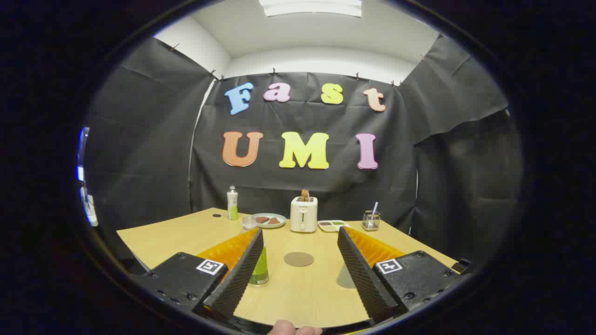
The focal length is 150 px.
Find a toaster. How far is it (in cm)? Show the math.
Position in the image: (303, 214)
Opposite edges: (290, 214), (316, 214)
Apparent size = 316 - 290 = 26 px
True size ≈ 11.7 cm
Depth = focal length * true size / apparent size = 150 * 11.7 / 26 = 67.5 cm
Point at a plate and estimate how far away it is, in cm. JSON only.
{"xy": [269, 220], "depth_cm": 77.8}
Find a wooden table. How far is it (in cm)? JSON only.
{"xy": [186, 237], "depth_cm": 38.1}
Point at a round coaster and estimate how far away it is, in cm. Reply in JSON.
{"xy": [299, 258], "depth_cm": 38.4}
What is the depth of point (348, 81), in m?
1.04
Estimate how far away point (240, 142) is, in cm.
100.2
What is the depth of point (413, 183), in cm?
94.3
